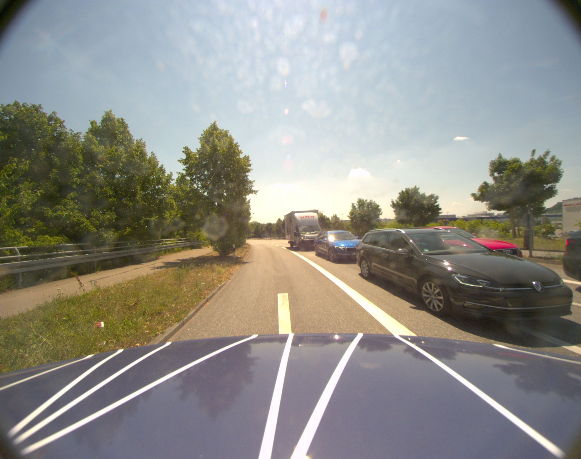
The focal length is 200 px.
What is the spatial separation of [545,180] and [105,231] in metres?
31.8

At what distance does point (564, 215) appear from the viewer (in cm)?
7465

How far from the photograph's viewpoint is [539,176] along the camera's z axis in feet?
56.4

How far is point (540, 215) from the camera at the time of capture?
24315 mm

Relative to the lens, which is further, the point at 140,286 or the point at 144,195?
the point at 144,195

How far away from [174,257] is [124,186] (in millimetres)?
5307

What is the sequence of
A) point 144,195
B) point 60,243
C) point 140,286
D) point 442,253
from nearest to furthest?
point 442,253, point 140,286, point 60,243, point 144,195

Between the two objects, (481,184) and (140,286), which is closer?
(140,286)

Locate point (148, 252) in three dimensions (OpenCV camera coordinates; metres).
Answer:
(-8.89, 1.26, 12.68)

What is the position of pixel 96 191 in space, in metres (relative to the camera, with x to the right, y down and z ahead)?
(-8.80, -1.84, 9.20)

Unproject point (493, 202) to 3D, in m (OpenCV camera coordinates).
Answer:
(19.40, -2.83, 19.61)

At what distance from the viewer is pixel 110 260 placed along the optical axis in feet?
30.6

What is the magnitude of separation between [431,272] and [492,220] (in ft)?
162

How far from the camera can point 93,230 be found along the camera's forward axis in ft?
28.1

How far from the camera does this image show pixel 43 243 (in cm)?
663

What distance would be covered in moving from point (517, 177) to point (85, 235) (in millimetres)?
31428

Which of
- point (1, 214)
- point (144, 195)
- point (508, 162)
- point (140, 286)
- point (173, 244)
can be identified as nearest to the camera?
point (140, 286)

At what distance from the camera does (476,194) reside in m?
20.9

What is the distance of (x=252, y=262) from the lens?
11.7 m

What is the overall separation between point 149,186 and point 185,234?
471 inches

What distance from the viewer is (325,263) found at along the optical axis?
974 centimetres

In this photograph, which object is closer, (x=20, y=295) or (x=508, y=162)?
(x=20, y=295)

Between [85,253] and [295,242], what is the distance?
1270 centimetres
